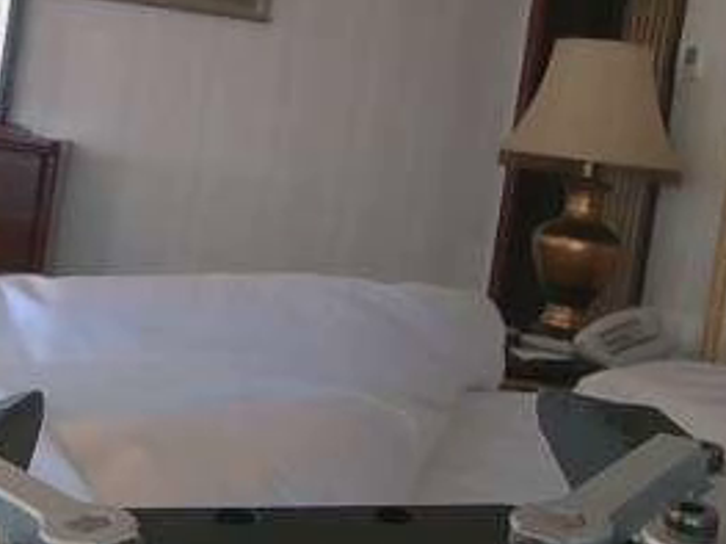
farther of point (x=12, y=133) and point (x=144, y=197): point (x=144, y=197)
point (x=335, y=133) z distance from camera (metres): 3.81
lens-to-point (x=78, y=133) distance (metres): 3.64
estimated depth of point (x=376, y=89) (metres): 3.82
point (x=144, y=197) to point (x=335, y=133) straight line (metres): 0.70
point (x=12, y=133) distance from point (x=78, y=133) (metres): 0.47
